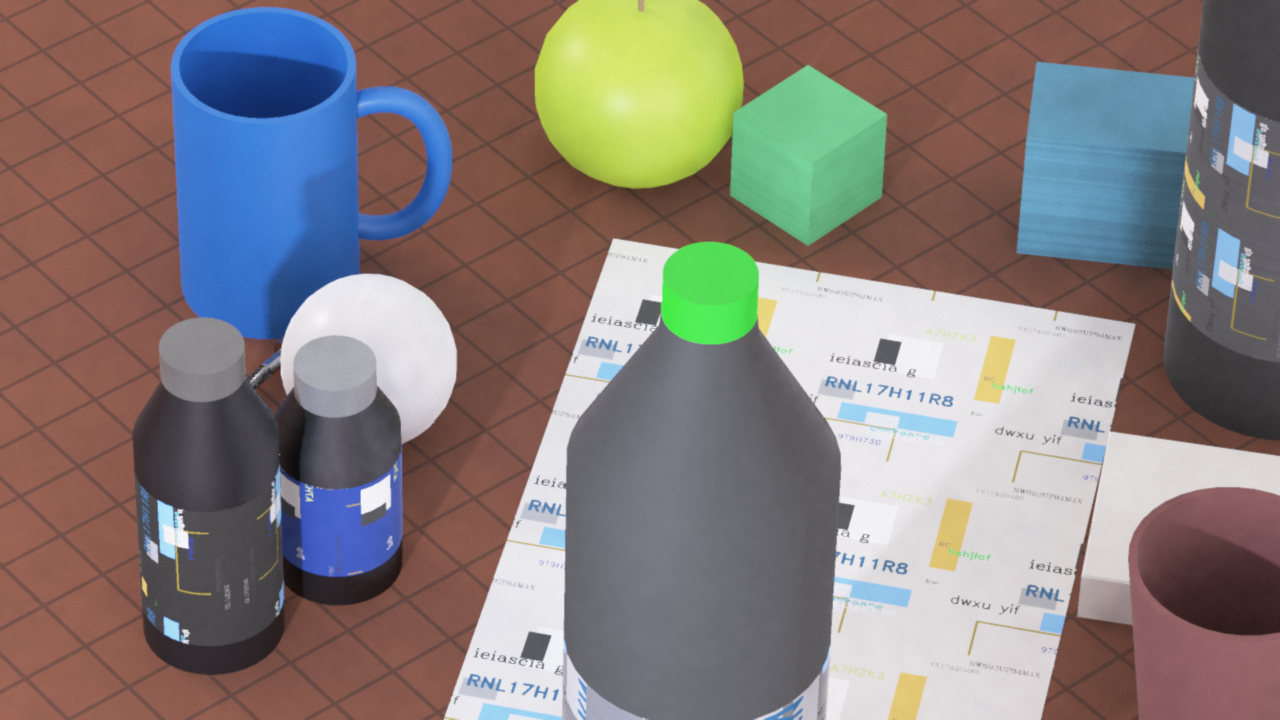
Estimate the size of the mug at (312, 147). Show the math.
True size ≈ 10.7 cm
Opposite edges: (306, 13), (319, 289)
Size in pixels = √((319 − 306)² + (289 − 13)²) = 276 px
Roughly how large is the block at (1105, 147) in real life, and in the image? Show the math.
True size ≈ 7.6 cm
Opposite edges: (1094, 260), (1114, 70)
Size in pixels = √((1114 − 1094)² + (260 − 70)²) = 191 px
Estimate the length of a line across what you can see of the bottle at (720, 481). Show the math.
True size ≈ 8.7 cm
Opposite edges: (566, 479), (839, 484)
Size in pixels = √((839 − 566)² + (484 − 479)²) = 273 px
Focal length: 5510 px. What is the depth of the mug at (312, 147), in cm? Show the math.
Distance = focal length × true size / size in pixels = 5510 × 10.7 / 276 = 213.6 cm
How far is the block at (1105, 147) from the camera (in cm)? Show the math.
Distance = focal length × true size / size in pixels = 5510 × 7.6 / 191 = 219.2 cm
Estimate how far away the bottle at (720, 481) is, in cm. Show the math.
Distance = focal length × true size / size in pixels = 5510 × 8.7 / 273 = 175.6 cm
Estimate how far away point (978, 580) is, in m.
2.052
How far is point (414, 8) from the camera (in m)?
2.298
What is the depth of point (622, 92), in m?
2.162
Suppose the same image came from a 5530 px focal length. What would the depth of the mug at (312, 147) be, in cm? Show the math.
Distance = focal length × true size / size in pixels = 5530 × 10.7 / 276 = 214.4 cm
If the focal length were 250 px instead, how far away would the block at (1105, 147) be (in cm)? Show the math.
Distance = focal length × true size / size in pixels = 250 × 7.6 / 191 = 9.9 cm
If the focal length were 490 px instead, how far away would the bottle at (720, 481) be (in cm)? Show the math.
Distance = focal length × true size / size in pixels = 490 × 8.7 / 273 = 15.6 cm
